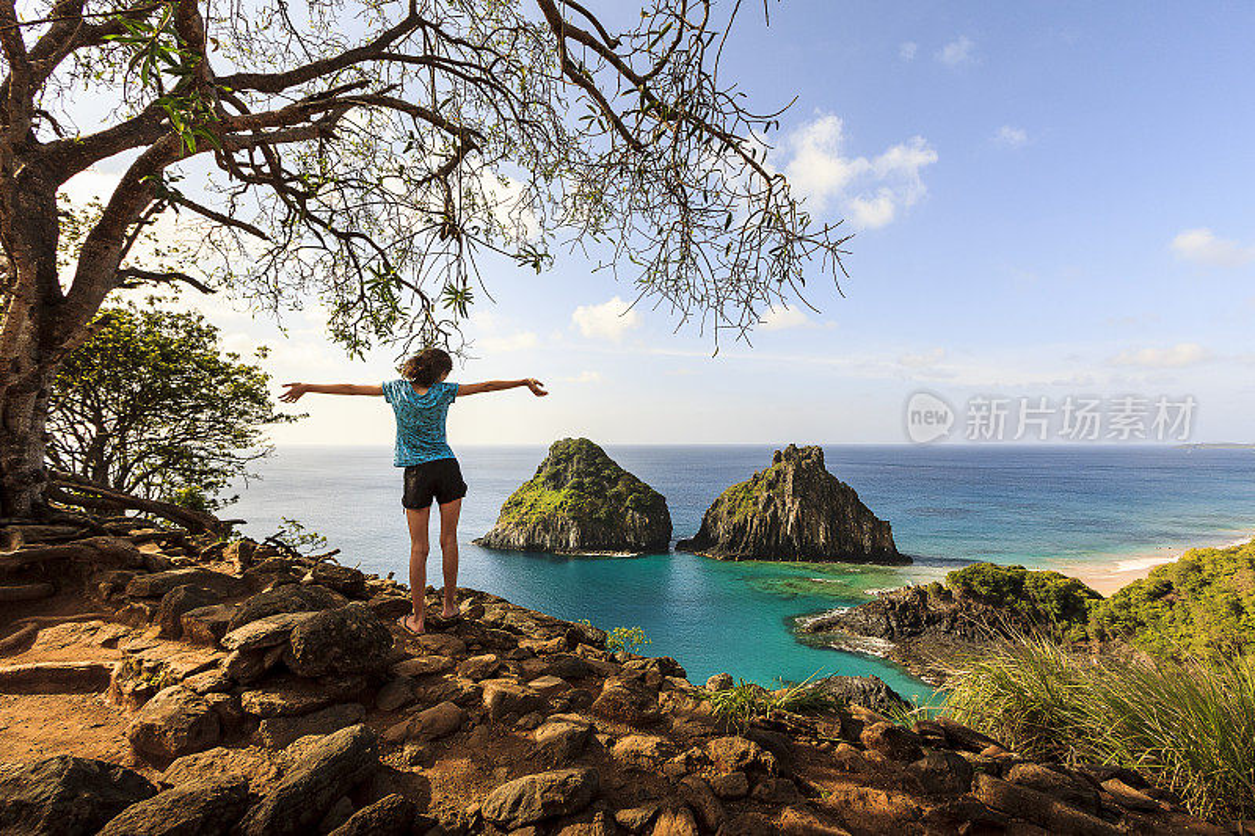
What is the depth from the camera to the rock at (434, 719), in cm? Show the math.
Edges: (408, 736), (466, 713)
Real span across the line of sight ≈ 34.8 cm
Span in the image = √((466 − 408)² + (736 − 713)²) = 62 px
Focal length ≈ 490 px
Depth = focal length × real span / span in the image = 490 × 34.8 / 62 = 275.0 cm
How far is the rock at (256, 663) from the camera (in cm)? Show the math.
Edges: (221, 667), (280, 661)
Real span across the line of sight ≈ 35.6 cm
Span in the image = √((280 − 221)² + (667 − 661)²) = 59 px
Depth = focal length × real span / span in the image = 490 × 35.6 / 59 = 295.7 cm
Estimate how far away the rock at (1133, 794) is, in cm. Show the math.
Edges: (1100, 782), (1155, 811)
Real span across the line of sight ≈ 37.6 cm
Span in the image = √((1155 − 1100)² + (811 − 782)²) = 62 px
Depth = focal length × real span / span in the image = 490 × 37.6 / 62 = 297.2 cm
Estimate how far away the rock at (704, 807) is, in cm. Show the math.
Edges: (684, 777), (718, 827)
Real span across the line of sight ≈ 27.6 cm
Span in the image = √((718 − 684)² + (827 − 777)²) = 60 px
Depth = focal length × real span / span in the image = 490 × 27.6 / 60 = 225.4 cm
